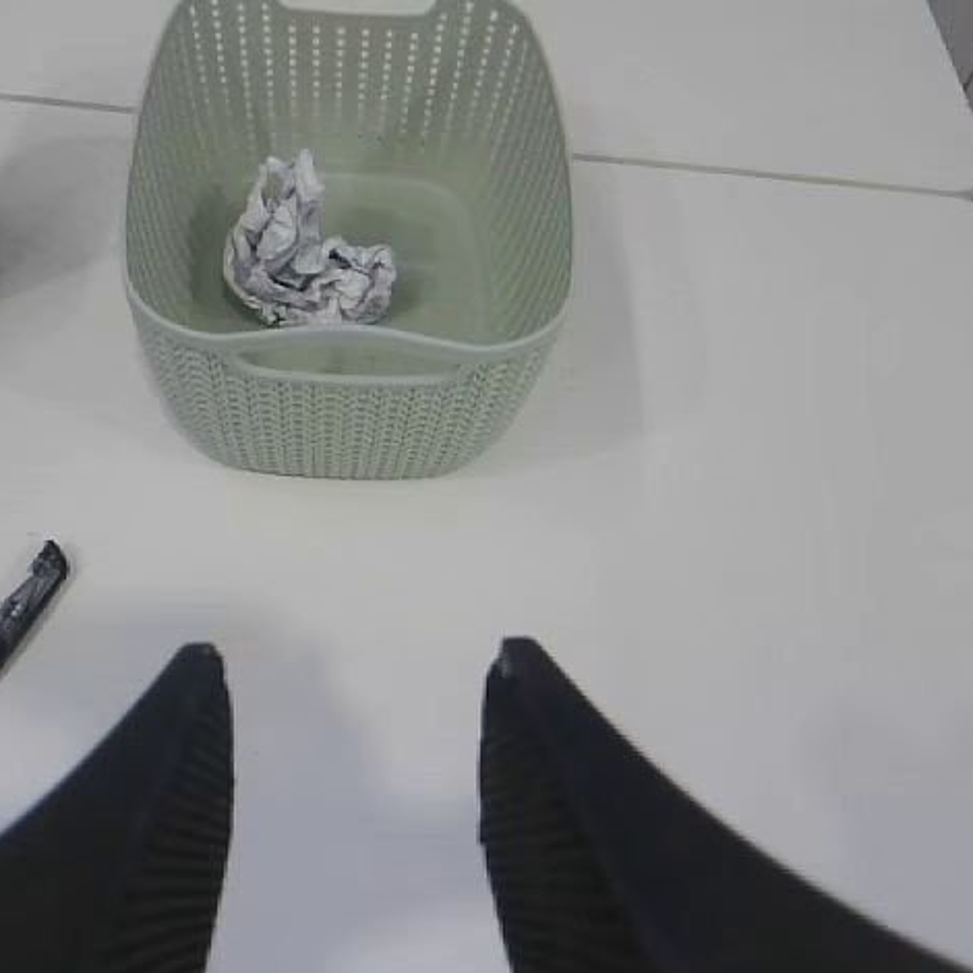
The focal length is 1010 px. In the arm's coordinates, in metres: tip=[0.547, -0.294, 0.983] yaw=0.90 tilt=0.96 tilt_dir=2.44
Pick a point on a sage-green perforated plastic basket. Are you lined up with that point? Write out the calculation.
Sage-green perforated plastic basket: pixel (340, 404)
Going straight down, the gripper lands at: (311, 903)
Offset right in the image ≈ 0.007 m
Offset up in the image ≈ 0.142 m
Image right, in the arm's axes = (cos(yaw), sin(yaw)) = (cos(0.90), sin(0.90)) = (0.622, 0.783)
Image up, in the arm's axes = (-sin(yaw), cos(yaw)) = (-0.783, 0.622)
Move = offset right · image right + offset up · image up = 0.007 · (0.622, 0.783) + 0.142 · (-0.783, 0.622) = (-0.107, 0.094) m
Goal = tip + move = (0.547, -0.294) + (-0.107, 0.094) = (0.440, -0.200) m
Distance to move = √((-0.107)² + 0.094²) = 0.142 m
Lined up (within 0.02 m)? 0.142 ≥ 0.02, so no
